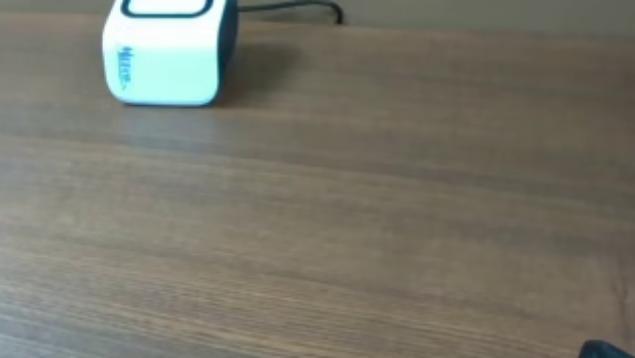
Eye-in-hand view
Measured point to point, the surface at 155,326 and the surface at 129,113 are 21.3 cm apart.
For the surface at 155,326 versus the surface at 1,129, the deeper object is the surface at 1,129.
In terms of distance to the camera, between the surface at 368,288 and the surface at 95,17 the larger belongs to the surface at 95,17.
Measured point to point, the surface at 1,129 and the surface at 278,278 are 26.5 cm apart.
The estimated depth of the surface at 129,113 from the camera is 47.7 cm.
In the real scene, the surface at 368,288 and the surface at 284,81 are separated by 22.9 cm, point to point.
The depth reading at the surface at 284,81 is 51.2 cm.
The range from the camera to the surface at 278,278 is 33.8 cm.
